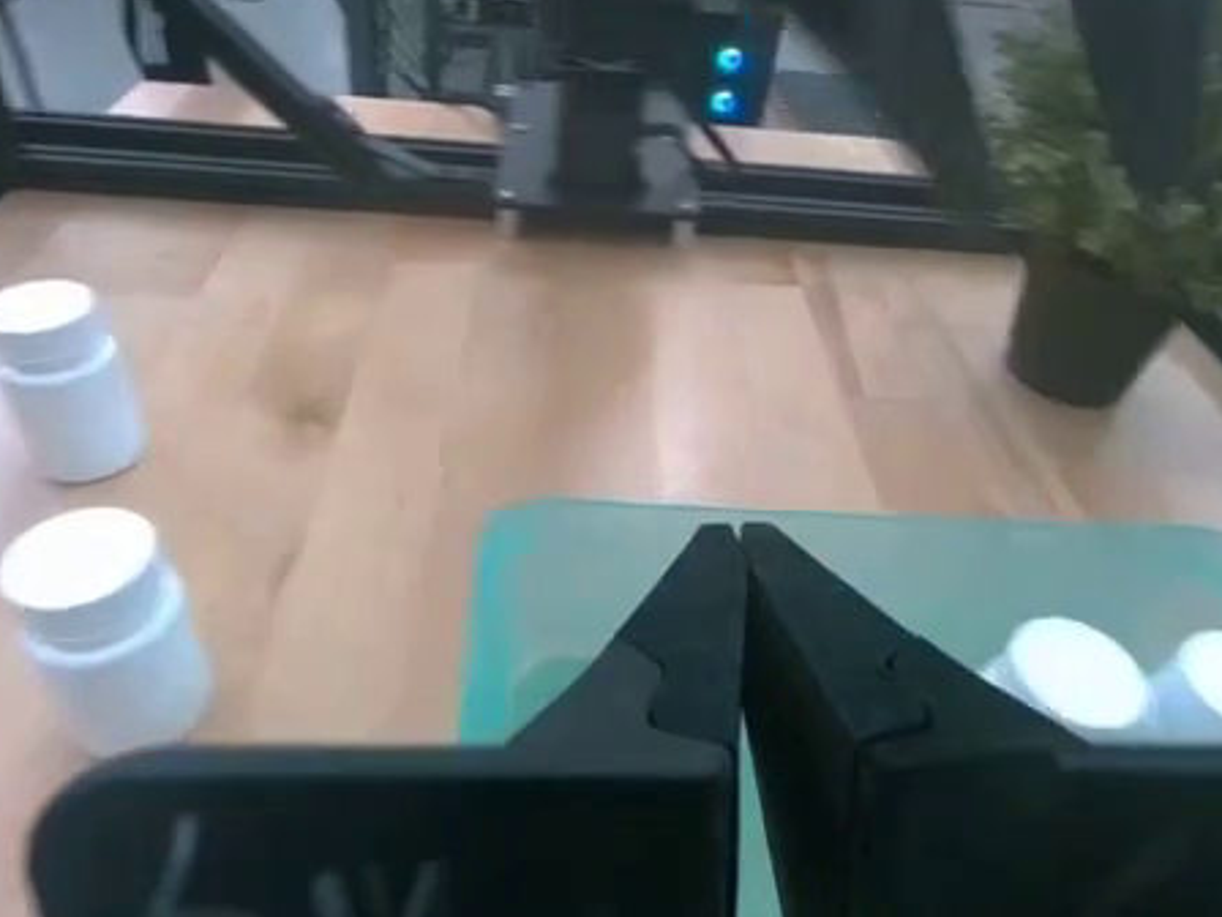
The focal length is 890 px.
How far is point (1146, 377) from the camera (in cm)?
49.3
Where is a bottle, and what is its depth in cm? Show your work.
Pixel: (42, 323)
Edges: (26, 285), (104, 477)
Apparent size = √((104 − 26)² + (477 − 285)²) = 207 px
Physical size ≈ 7.6 cm
Depth = focal length × physical size / apparent size = 890 × 7.6 / 207 = 32.7 cm
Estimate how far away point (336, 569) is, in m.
0.328
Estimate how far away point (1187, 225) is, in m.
0.338
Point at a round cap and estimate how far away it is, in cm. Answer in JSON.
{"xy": [77, 569], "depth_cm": 22.9}
